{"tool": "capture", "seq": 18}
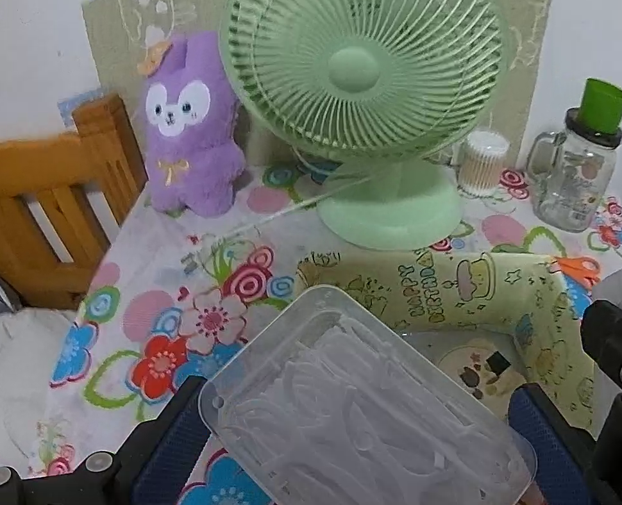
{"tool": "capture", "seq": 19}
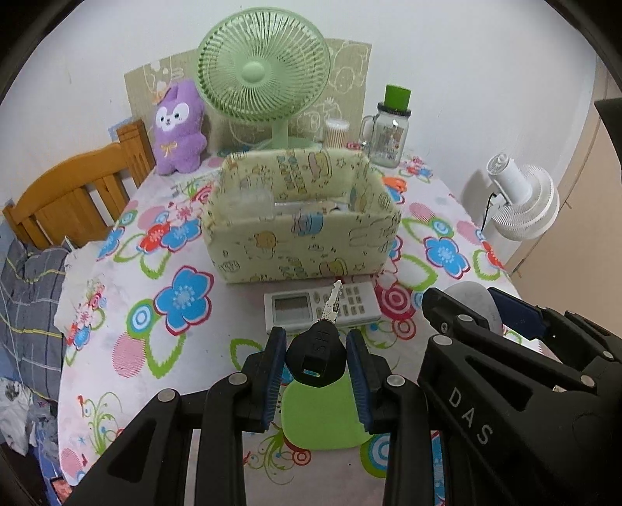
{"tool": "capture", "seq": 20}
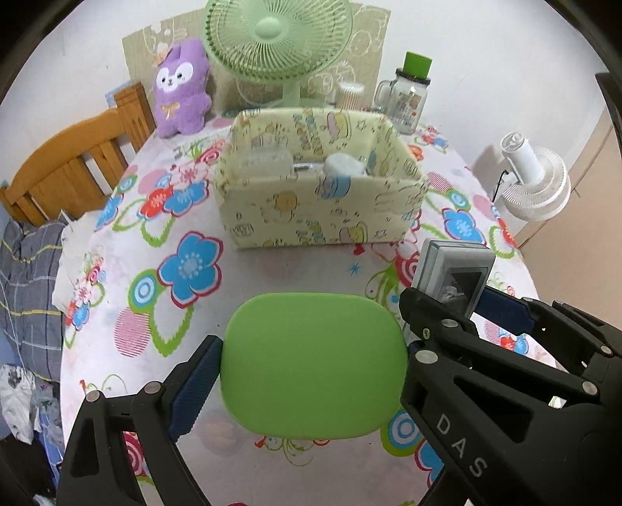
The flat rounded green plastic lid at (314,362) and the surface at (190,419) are 6.0 centimetres apart.
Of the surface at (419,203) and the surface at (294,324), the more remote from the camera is the surface at (419,203).
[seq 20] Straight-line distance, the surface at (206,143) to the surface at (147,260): 26.5 centimetres.
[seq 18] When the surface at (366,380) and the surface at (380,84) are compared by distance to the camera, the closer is the surface at (366,380).
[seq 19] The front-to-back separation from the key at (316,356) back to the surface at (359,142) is 45.9 centimetres.
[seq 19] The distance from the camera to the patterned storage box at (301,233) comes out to 22.0 centimetres.
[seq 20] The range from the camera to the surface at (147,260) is 25.0 centimetres.
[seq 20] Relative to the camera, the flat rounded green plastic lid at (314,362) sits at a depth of 10.4 centimetres.
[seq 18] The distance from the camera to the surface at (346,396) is 10.6 centimetres.
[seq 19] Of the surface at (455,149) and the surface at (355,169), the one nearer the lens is the surface at (355,169).
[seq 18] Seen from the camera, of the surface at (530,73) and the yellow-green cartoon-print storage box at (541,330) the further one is the surface at (530,73).
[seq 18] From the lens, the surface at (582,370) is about 20.2 centimetres away.
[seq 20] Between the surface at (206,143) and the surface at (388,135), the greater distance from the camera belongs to the surface at (206,143).
